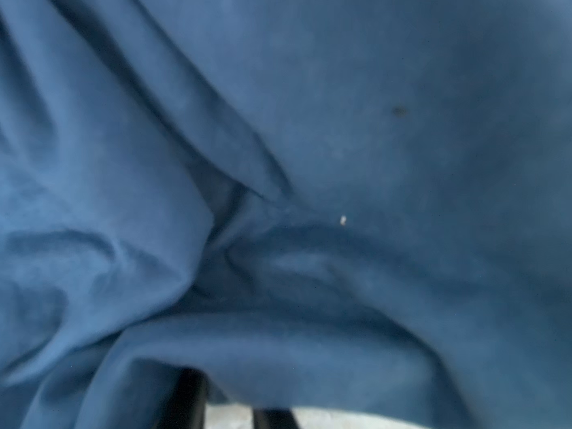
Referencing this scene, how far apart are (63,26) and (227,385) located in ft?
0.316

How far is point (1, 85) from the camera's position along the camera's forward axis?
0.053m

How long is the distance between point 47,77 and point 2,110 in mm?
14

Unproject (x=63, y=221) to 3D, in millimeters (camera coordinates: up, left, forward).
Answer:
(-2, 64, 68)

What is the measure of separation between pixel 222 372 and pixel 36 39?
3.60 inches

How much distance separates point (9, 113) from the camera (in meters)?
0.054

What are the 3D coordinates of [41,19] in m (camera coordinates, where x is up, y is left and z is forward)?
(0.043, 0.057, 0.053)

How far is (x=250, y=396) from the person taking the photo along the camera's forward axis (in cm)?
7.1

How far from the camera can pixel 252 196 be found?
86 mm

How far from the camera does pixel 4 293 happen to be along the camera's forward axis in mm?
68

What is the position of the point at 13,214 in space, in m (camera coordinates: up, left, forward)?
(0.000, 0.077, 0.064)

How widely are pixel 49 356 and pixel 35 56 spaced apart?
0.263 feet

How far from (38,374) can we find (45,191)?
0.185 ft

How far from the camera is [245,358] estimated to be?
7.6cm

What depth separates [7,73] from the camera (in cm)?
5.4

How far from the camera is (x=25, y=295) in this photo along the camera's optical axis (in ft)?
0.228

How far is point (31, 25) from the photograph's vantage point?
5.2 centimetres

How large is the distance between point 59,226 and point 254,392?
7.0 cm
